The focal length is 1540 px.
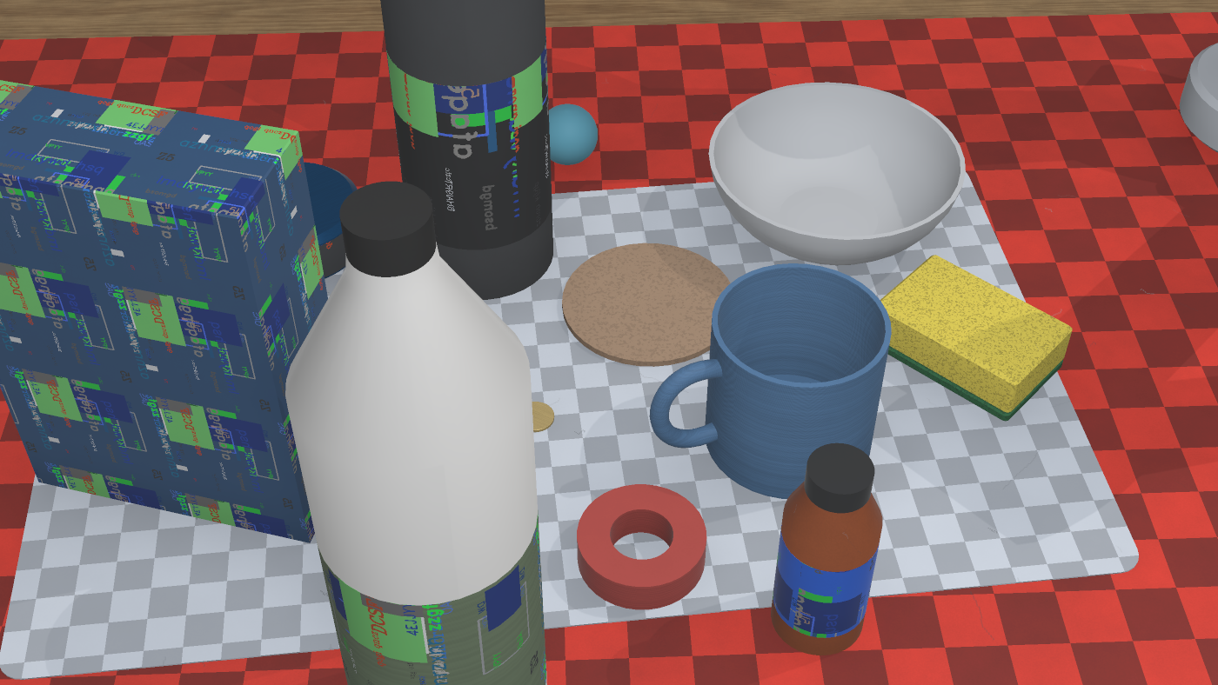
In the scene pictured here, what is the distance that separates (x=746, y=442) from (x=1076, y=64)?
1.556 ft

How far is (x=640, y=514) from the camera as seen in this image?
0.79m

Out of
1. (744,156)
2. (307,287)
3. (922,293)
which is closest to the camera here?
(307,287)

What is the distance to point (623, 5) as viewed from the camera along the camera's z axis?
281.9 cm

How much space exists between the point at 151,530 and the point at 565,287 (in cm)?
27.9

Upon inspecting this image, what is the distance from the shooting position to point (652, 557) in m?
0.79

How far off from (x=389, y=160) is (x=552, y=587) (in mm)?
368

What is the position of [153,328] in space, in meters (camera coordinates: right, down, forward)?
(-0.208, -0.007, 0.703)

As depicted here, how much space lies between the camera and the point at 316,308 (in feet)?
2.43

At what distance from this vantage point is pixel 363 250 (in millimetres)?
493

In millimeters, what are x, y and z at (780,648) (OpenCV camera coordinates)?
(84, 149, 747)

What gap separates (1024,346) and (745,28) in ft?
1.28

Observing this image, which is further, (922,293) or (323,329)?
(922,293)

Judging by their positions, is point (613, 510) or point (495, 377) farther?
point (613, 510)

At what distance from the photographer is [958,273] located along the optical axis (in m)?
0.89

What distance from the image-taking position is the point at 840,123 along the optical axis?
1000mm

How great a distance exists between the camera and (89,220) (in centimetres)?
66.3

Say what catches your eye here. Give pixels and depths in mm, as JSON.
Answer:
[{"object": "mug", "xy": [790, 345], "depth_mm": 855}, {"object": "box", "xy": [156, 303], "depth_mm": 690}]
